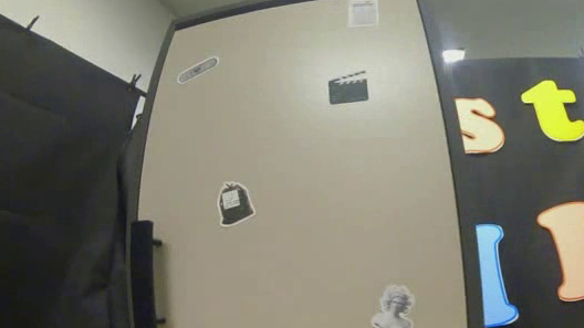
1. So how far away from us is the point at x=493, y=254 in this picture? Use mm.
875 mm or so.
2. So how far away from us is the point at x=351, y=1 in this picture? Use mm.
447 mm or so.
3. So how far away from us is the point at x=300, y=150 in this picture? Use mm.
384 mm or so.
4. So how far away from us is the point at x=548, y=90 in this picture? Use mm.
965 mm or so.
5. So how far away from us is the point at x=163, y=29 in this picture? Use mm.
2403 mm or so.
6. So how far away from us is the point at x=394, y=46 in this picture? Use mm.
397 mm or so.
